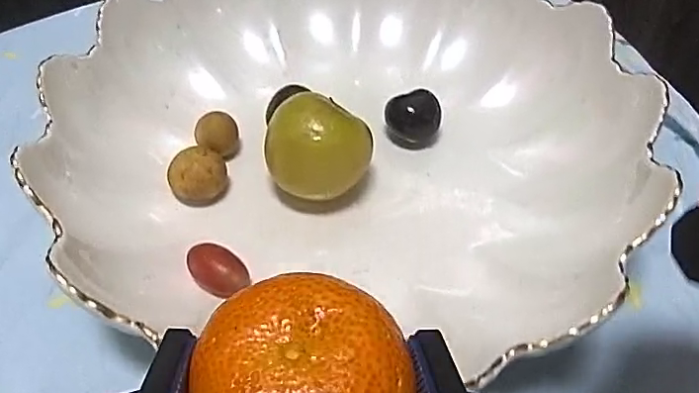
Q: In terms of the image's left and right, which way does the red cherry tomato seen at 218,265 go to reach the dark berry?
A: right
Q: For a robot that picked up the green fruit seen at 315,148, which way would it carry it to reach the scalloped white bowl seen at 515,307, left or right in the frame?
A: right
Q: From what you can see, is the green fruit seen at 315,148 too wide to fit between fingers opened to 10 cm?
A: No
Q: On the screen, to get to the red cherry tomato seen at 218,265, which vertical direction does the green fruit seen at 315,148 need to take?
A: down
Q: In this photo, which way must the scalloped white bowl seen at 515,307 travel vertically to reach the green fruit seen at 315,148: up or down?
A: up
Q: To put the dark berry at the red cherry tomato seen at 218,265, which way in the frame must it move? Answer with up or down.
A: down
